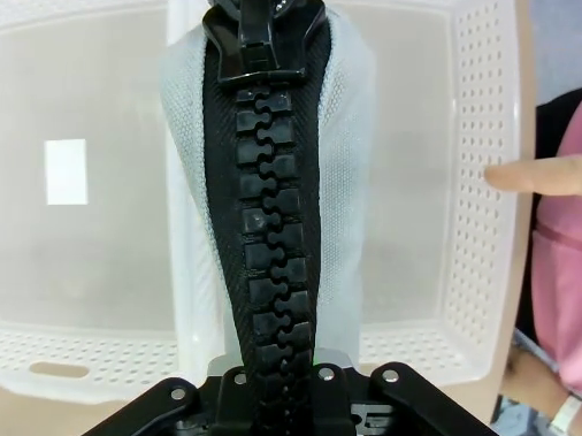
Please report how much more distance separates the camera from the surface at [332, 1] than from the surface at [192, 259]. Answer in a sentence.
Measured from the camera, the surface at [332, 1] sits behind the surface at [192, 259] by 1.5 inches.
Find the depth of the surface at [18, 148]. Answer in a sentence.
The camera sees the surface at [18, 148] at a depth of 11.1 inches.
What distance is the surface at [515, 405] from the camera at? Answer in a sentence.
The surface at [515, 405] lies at roughly 36.8 inches from the camera.
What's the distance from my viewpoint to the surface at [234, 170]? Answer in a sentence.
The surface at [234, 170] lies at roughly 3.6 inches from the camera.
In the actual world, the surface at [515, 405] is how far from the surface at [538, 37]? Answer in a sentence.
The surface at [515, 405] and the surface at [538, 37] are 47.4 inches apart.
